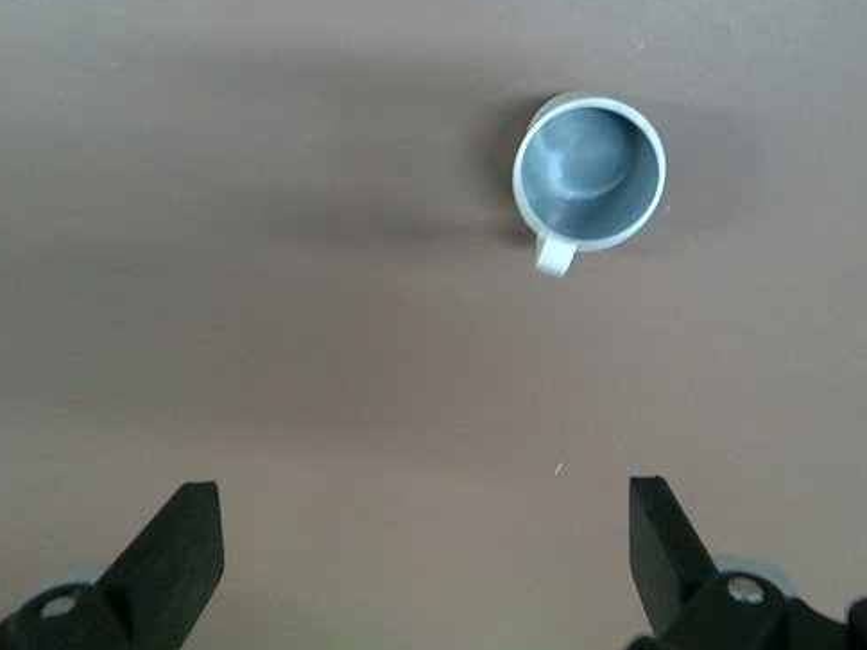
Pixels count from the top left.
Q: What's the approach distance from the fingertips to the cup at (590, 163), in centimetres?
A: 31.9 centimetres.
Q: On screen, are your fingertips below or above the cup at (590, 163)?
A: Below.
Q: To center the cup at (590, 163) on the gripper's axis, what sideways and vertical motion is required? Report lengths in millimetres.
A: Right: 93 millimetres, then up: 73 millimetres.
